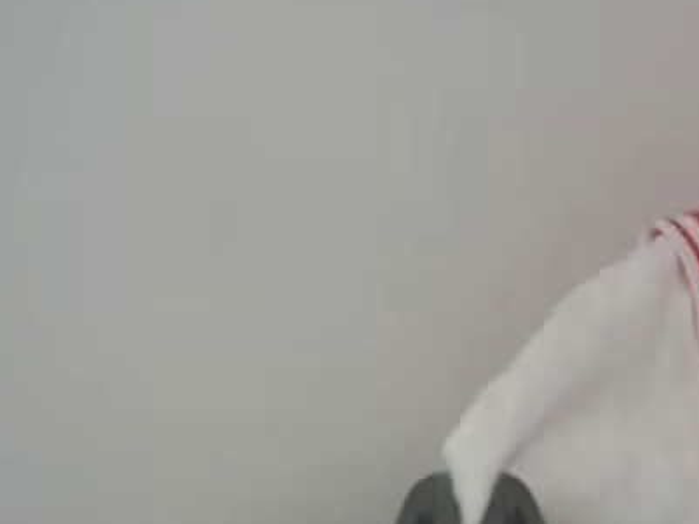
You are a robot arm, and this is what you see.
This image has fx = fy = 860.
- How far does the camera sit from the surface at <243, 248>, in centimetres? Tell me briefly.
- I'd estimate 27.8 cm.
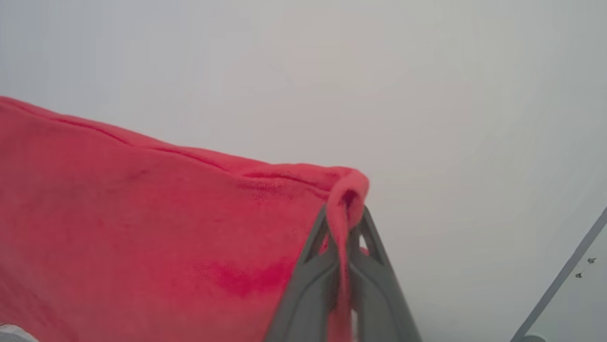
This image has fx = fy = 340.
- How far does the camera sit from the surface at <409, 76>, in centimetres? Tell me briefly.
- I'd estimate 36.8 cm.
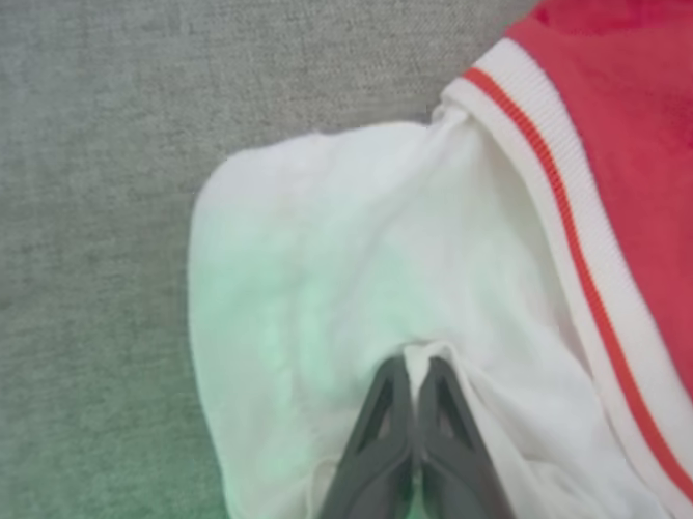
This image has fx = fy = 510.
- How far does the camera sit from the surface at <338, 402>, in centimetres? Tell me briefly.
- I'd estimate 9.0 cm.
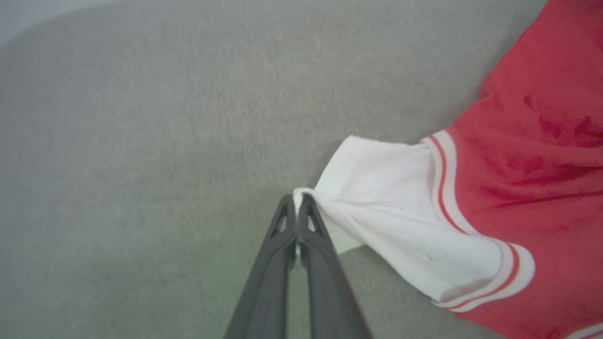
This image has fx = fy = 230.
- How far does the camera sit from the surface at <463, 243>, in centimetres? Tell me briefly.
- I'd estimate 11.9 cm.
